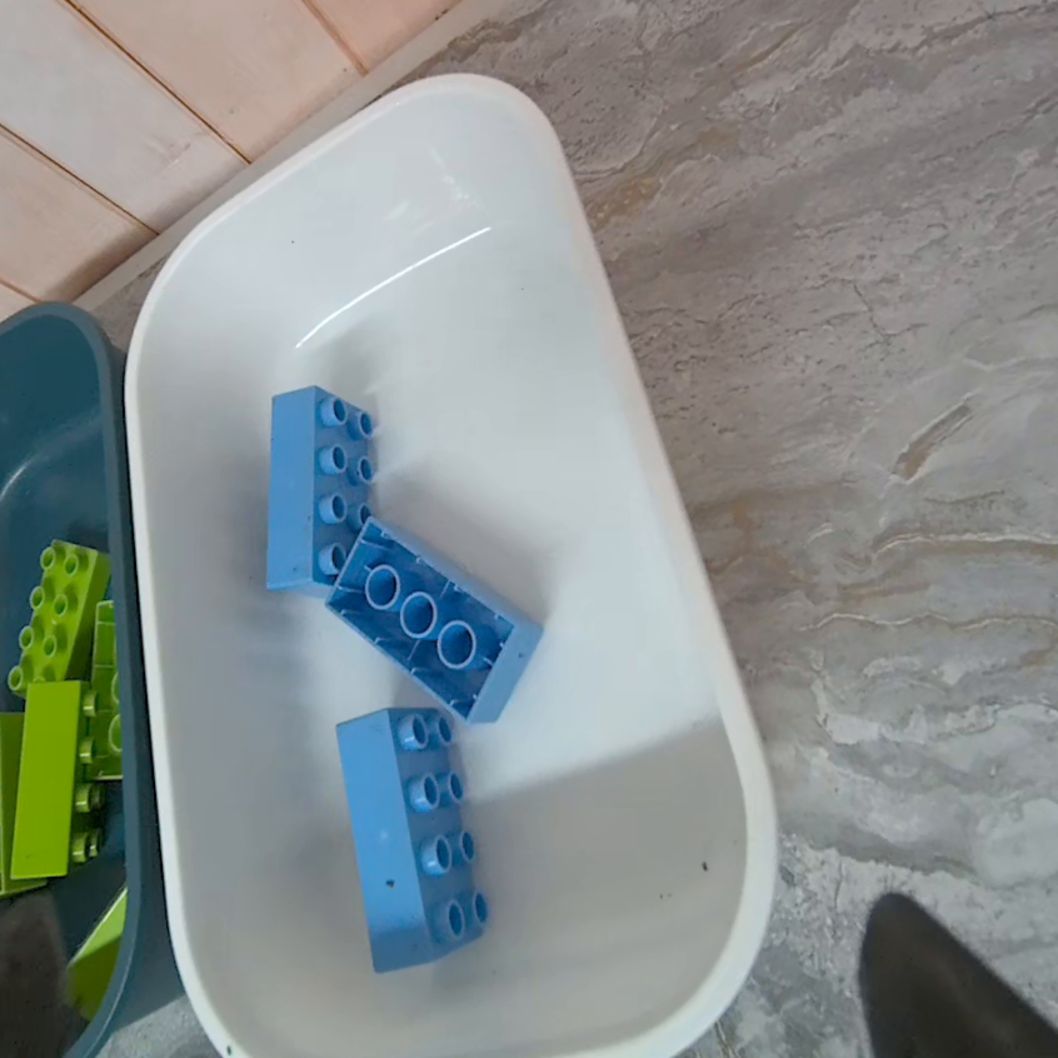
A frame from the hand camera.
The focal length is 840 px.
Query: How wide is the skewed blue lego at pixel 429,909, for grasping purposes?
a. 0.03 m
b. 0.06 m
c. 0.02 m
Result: a.
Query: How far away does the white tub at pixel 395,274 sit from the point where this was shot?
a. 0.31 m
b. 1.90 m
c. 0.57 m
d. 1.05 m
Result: a.
